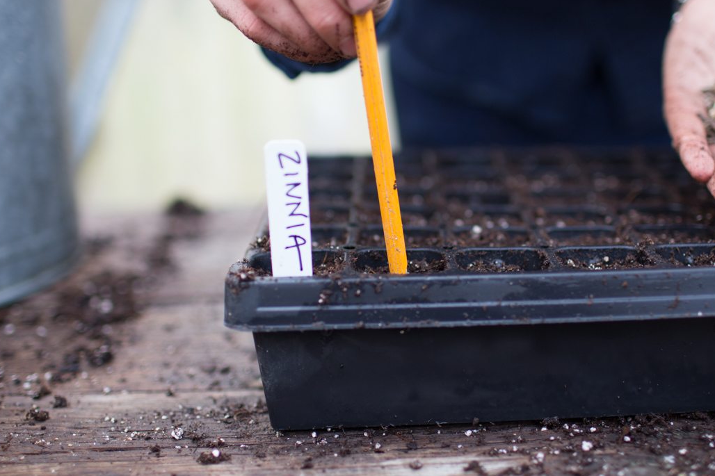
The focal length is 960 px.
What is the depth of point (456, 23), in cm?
59.0
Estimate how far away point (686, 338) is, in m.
0.342
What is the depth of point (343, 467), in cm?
33.9
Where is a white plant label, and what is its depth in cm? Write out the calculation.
Location: (288, 208)
Endpoints: (284, 140), (293, 274)
Apparent size = sqrt((293 - 284)^2 + (274 - 140)^2) = 134 px
Real size: about 4.8 cm
Depth = focal length * real size / apparent size = 960 * 4.8 / 134 = 34.4 cm
